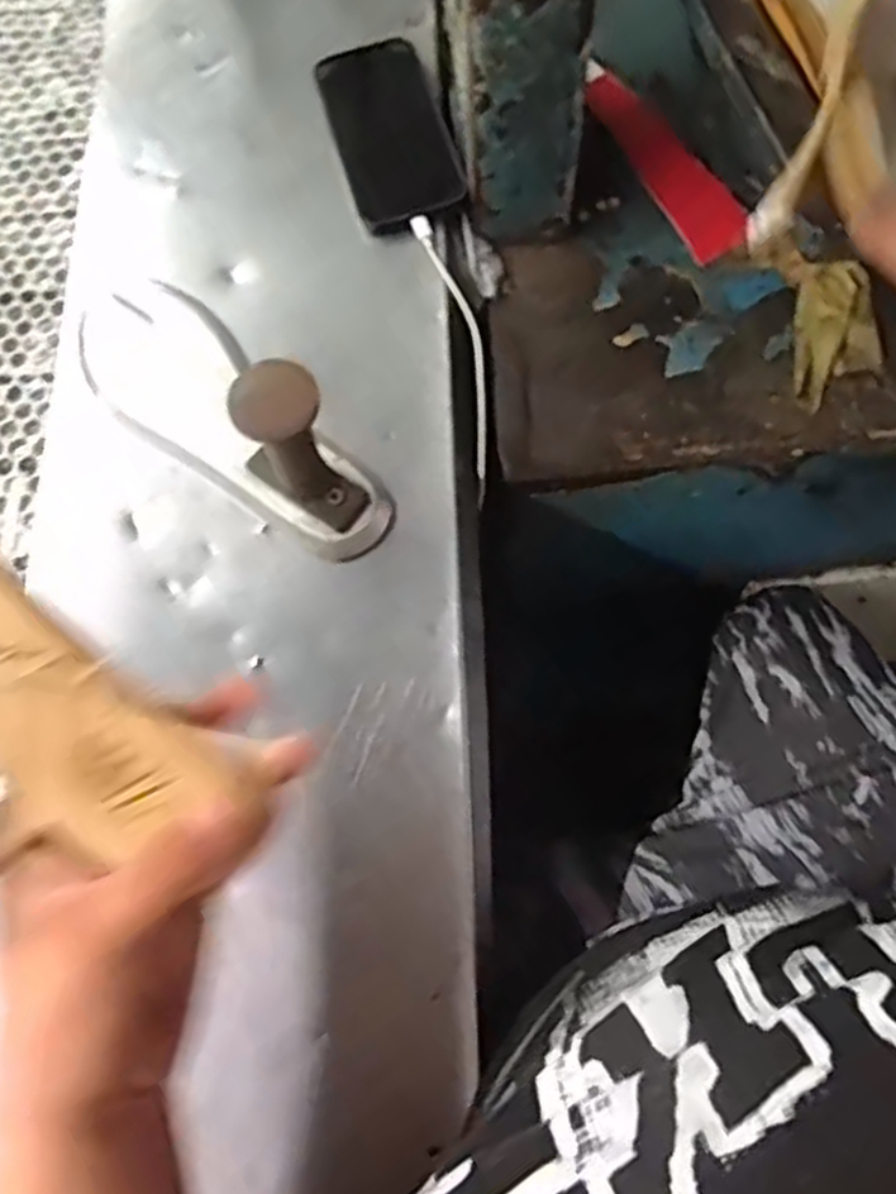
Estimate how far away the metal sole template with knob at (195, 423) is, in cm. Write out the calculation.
Edges: (83, 311), (395, 518)
Physical size across the line of sight ≈ 20.1 cm
Size in the image = √((395 − 83)² + (518 − 311)²) = 374 px
Focal length ≈ 930 px
Depth = focal length × physical size / size in the image = 930 × 20.1 / 374 = 50.0 cm
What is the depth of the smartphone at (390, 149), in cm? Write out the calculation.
Edges: (350, 50), (408, 229)
Physical size across the line of sight ≈ 12.3 cm
Size in the image = √((408 − 350)² + (229 − 50)²) = 188 px
Depth = focal length × physical size / size in the image = 930 × 12.3 / 188 = 60.8 cm
